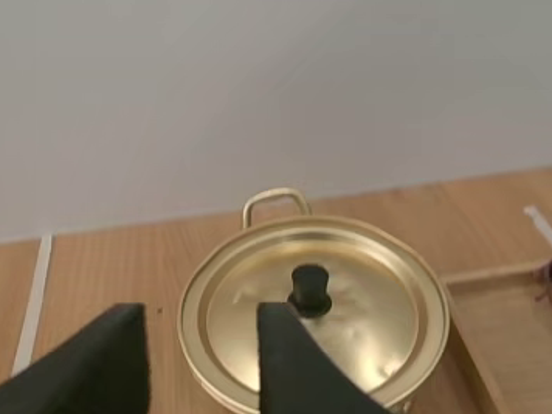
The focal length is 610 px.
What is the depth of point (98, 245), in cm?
55.4
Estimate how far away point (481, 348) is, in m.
0.422
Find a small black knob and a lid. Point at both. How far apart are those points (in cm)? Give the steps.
Small black knob: pixel (309, 295), depth: about 36.0 cm
Lid: pixel (368, 298), depth: about 38.2 cm
Gap across the image: about 3.9 cm
Depth gap = 38.2 - 36.0 = 2.2 cm
Straight-line distance = sqrt(gap across the image^2 + depth gap^2) = sqrt(3.9^2 + 2.2^2) = 4.5 cm
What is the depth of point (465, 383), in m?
0.409
